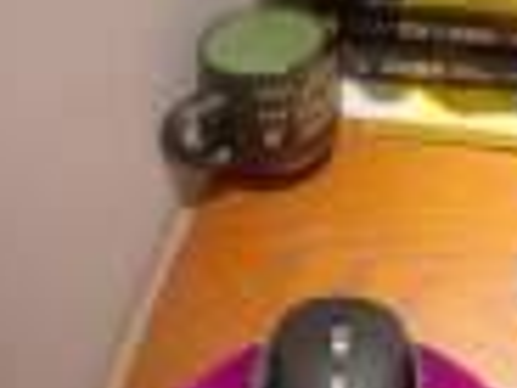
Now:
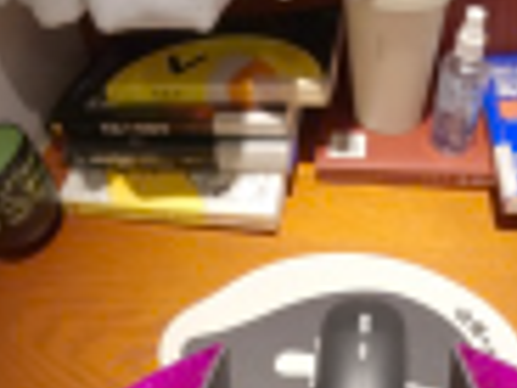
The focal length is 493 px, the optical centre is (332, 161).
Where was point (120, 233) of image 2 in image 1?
[425, 156]
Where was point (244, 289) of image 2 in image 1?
out of view
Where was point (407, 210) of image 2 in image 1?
out of view
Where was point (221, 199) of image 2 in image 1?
out of view
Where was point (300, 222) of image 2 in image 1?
out of view
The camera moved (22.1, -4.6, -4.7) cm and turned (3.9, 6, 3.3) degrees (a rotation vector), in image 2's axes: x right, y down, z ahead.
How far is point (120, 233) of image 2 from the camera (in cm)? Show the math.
In image 1: (425, 156)
Lens distortion: too large to triangulate
Estimated depth ~ 41.0 cm
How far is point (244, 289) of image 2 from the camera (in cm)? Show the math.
In image 1: out of view, so can't triangulate
Estimated depth ~ 36.7 cm
